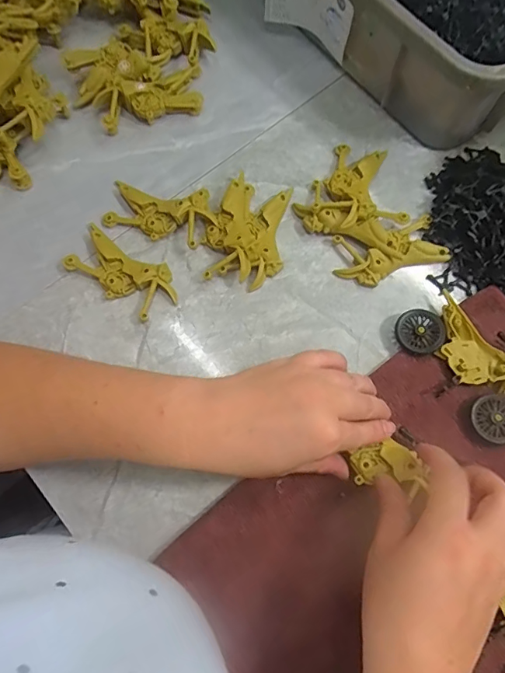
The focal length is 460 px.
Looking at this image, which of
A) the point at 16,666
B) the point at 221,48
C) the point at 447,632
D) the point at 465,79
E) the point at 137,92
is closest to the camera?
the point at 16,666

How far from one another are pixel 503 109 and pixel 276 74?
22.4 cm

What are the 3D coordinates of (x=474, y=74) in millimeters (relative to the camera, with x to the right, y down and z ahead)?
(168, -198, 346)

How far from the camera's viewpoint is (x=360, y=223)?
394 millimetres

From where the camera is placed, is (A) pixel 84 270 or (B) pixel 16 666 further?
(A) pixel 84 270

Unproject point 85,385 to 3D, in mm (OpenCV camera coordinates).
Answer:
(-101, 30, 276)

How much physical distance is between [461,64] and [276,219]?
18.2cm

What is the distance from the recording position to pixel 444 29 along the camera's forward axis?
1.532 feet

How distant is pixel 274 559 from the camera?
0.31m

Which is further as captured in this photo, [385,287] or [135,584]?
[385,287]

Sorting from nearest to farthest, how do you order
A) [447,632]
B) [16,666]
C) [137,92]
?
[16,666]
[447,632]
[137,92]

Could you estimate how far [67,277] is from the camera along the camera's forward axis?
392mm

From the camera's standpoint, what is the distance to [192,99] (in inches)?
17.37

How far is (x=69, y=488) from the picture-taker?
334 mm

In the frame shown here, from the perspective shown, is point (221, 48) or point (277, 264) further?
point (221, 48)

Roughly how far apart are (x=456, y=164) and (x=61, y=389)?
0.40 m

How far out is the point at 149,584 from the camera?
256 mm

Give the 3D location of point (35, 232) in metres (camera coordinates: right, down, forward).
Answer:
(-0.194, -0.093, 0.409)

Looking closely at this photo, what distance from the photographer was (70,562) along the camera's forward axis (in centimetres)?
24.5

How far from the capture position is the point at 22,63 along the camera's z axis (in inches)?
15.61

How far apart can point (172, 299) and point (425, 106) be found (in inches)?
11.28

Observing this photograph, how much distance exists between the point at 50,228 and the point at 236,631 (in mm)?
355

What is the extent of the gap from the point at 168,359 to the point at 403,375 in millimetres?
187
